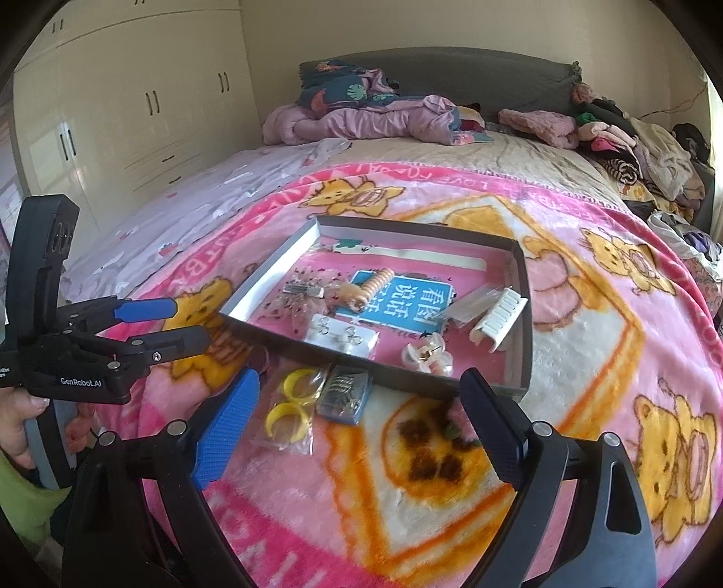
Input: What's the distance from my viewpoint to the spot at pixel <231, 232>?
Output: ~19.6 inches.
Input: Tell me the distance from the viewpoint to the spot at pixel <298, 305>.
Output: ~11.4 inches.
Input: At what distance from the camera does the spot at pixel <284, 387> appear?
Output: ~8.9 inches.
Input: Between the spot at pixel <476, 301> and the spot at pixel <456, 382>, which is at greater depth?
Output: The spot at pixel <476, 301>.
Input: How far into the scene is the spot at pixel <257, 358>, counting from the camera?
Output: ~9.6 inches.
